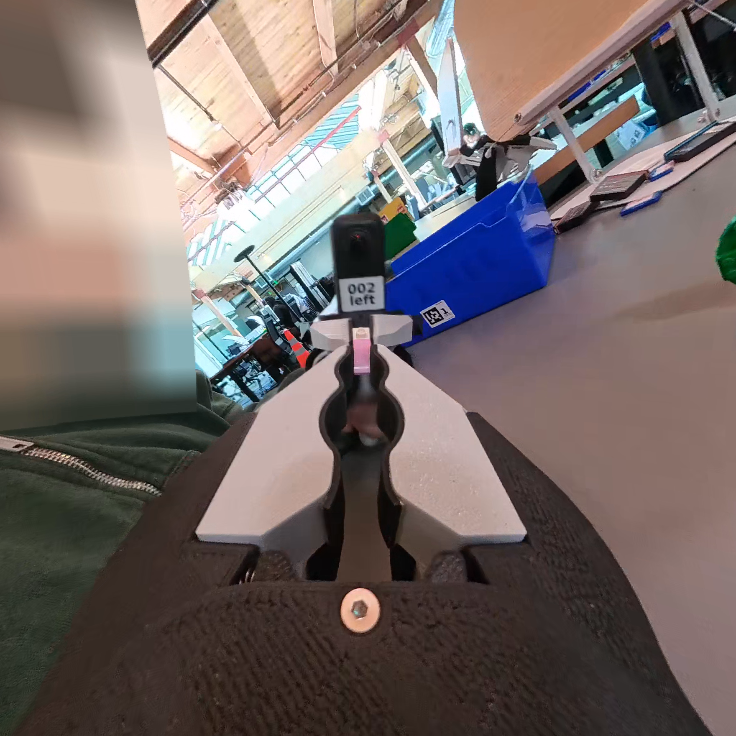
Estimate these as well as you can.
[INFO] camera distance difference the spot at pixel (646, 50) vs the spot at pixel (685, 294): 35 cm
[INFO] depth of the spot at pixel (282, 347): 483 cm
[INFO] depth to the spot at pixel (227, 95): 449 cm
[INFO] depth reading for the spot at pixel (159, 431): 26 cm
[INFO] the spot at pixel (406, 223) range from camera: 115 cm
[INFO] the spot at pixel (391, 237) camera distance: 117 cm
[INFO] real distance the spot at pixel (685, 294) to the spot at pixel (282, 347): 482 cm
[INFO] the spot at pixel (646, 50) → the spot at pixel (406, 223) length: 66 cm
